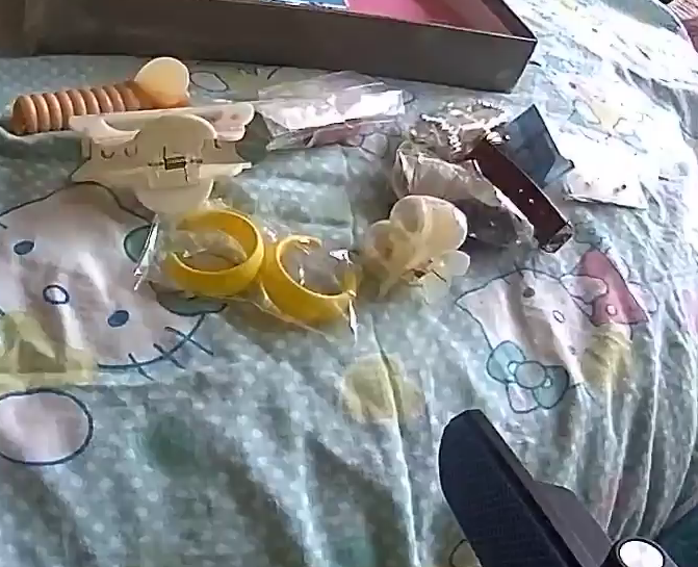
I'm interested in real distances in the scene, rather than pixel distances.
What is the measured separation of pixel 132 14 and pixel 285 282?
157mm

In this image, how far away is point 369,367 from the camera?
0.238 metres

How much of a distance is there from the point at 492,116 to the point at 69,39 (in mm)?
225

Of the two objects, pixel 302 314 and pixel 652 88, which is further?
pixel 652 88

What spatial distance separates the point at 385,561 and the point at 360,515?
0.064 ft

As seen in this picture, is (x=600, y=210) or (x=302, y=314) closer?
(x=302, y=314)

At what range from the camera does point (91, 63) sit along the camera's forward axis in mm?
280

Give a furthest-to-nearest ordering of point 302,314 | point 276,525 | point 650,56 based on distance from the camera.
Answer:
point 650,56, point 302,314, point 276,525

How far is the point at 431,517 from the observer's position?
8.61 inches

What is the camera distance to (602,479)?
0.839 ft

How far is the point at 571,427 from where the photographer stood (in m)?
0.254

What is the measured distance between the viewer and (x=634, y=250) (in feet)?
1.111

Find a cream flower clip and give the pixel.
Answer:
(415, 236)

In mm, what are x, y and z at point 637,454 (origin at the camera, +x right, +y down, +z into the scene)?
(138, 78, 271)

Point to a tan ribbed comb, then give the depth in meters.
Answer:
[81,103], 0.241 meters

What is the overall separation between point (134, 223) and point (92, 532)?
118 mm

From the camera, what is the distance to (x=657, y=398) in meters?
0.290

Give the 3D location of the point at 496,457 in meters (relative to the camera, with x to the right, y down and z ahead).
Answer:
(0.026, 0.029, 0.103)

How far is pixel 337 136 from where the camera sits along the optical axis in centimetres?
29.7
